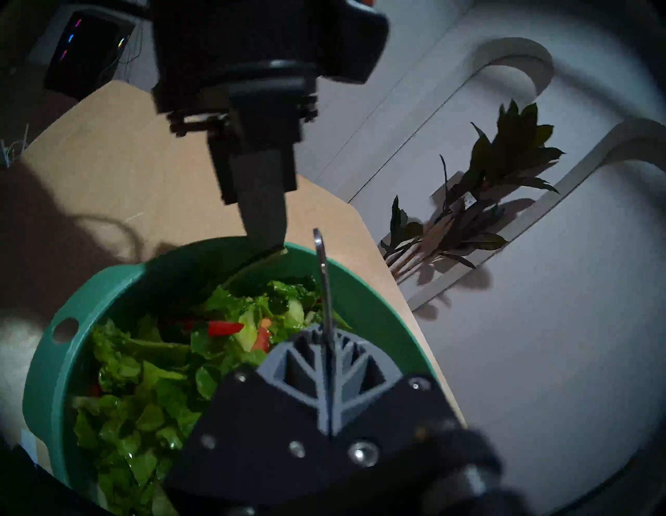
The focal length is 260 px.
Can you estimate how far the salad located at 152,379 is from the spot at pixel 430,17?
1: 1747 millimetres 2: 4542 millimetres 3: 1083 millimetres 4: 2817 millimetres
4: 2817 millimetres

In this image, which is closer: the spot at pixel 111,292 or the spot at pixel 450,23?
1: the spot at pixel 450,23 2: the spot at pixel 111,292
2: the spot at pixel 111,292

From where the camera sits, does the spot at pixel 430,17 lie nearer than the salad located at 152,379?
1: No 2: Yes
1: No

Estimate depth: the spot at pixel 158,387.
1: 64 millimetres 2: 96 millimetres 3: 43 millimetres
2: 96 millimetres

Need the closer of the spot at pixel 441,98 and the spot at pixel 313,220 to the camera.
1: the spot at pixel 441,98 2: the spot at pixel 313,220
2: the spot at pixel 313,220

How far away from the viewer does the spot at pixel 486,105 sit?
1: 1662 millimetres 2: 1085 millimetres 3: 708 millimetres
1: 1662 millimetres

Can you estimate how far the spot at pixel 441,98 is from the spot at pixel 486,105?
1: 403 millimetres 2: 234 millimetres 3: 693 millimetres 4: 136 millimetres
1: 403 millimetres

Compute the norm of the vector from the spot at pixel 111,292 to the spot at pixel 450,23.
1: 1588 millimetres 2: 2918 millimetres 3: 5363 millimetres
2: 2918 millimetres

